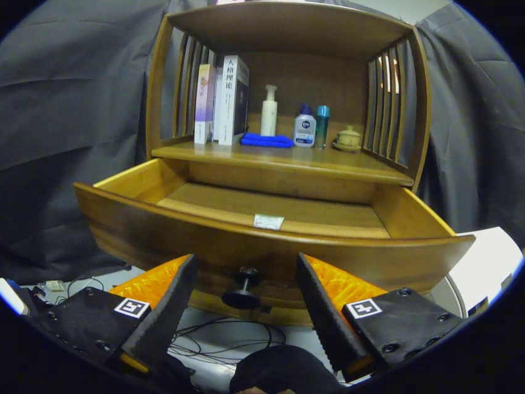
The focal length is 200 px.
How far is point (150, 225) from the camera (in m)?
0.176
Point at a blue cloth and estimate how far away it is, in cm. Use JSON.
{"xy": [250, 140], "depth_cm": 51.0}
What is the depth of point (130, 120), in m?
0.780
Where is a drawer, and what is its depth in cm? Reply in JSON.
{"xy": [162, 215], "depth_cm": 16.6}
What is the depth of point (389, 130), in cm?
39.7
